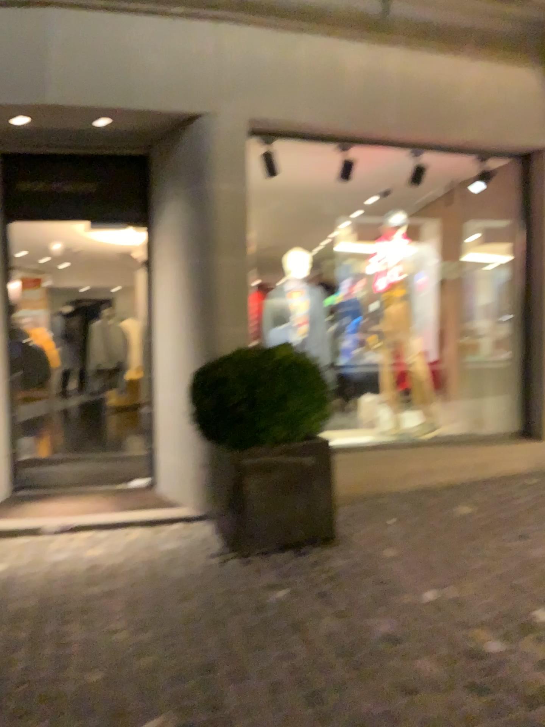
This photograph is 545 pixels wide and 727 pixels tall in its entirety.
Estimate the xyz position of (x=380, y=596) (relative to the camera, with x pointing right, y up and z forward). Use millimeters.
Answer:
(493, -1089, 2750)

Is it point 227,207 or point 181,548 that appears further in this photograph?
point 227,207

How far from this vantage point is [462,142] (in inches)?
177

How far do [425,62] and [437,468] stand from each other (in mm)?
2913

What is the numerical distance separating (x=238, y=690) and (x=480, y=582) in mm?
1328

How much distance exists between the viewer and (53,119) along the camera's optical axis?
3.82 m

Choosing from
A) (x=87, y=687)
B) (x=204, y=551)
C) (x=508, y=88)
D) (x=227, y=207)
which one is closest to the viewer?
(x=87, y=687)

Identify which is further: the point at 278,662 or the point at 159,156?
the point at 159,156

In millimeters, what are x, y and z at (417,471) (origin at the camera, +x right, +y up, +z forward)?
(1060, -841, 4414)

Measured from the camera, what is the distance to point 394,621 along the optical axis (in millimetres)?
2523

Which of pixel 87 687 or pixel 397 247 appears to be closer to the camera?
pixel 87 687

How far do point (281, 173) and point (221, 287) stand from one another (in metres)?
1.53

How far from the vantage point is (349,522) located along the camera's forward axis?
12.2 feet

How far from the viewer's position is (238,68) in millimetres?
3922

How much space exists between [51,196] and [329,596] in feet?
11.7

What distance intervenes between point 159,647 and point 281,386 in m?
1.41

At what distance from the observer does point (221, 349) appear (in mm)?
3926

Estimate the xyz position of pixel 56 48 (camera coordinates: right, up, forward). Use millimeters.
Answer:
(-1298, 1858, 3676)

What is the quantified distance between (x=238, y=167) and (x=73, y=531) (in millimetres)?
2514

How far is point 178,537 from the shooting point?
362 centimetres

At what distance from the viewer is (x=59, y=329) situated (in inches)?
186

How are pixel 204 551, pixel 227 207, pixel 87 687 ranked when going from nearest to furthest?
1. pixel 87 687
2. pixel 204 551
3. pixel 227 207

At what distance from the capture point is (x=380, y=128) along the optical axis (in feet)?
13.9
